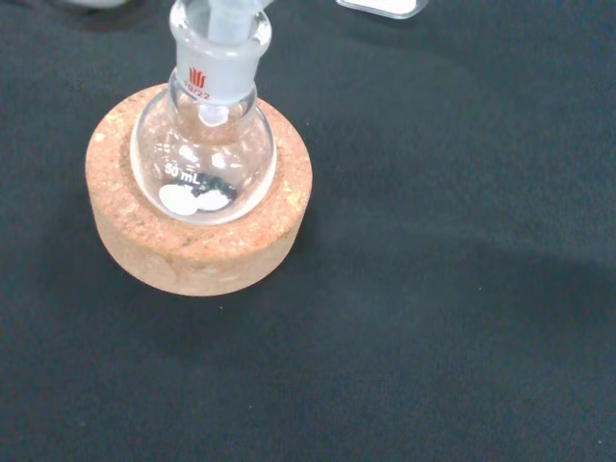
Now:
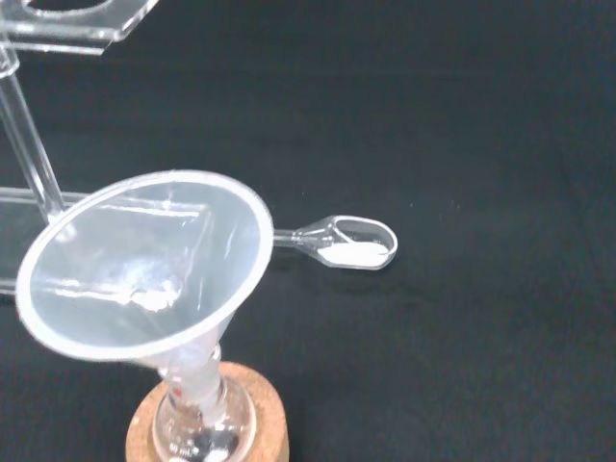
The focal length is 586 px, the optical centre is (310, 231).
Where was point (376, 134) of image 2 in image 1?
out of view
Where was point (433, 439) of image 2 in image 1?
[468, 218]
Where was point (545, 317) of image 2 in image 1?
[589, 103]
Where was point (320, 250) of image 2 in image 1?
out of view
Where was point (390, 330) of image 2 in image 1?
[417, 92]
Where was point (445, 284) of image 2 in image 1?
[480, 50]
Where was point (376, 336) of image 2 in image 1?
[400, 96]
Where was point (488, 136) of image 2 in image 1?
out of view
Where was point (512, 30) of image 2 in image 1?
out of view
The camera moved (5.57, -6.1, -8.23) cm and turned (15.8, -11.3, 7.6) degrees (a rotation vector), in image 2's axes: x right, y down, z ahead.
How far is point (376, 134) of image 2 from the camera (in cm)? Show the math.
In image 1: out of view, so can't triangulate
Estimated depth ≈ 52.4 cm
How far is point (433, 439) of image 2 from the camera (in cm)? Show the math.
In image 1: (468, 218)
Lens distortion: small
Without the rotation = (468, 218) rotated by (-15.8, 11.3, -7.6) degrees = (616, 357)
Shift in x = 616 - 433 = 183 px
Pixels from centre = 616 - 310 = 306 px
Depth = (focal length · move right - pixels from centre · move ahead) / shift = (586 · 5.57 - 306 · (-8.23)) / 183 = (3264.02 - (-2518.38)) / 183 = 5782.4 / 183 = 31.6 cm
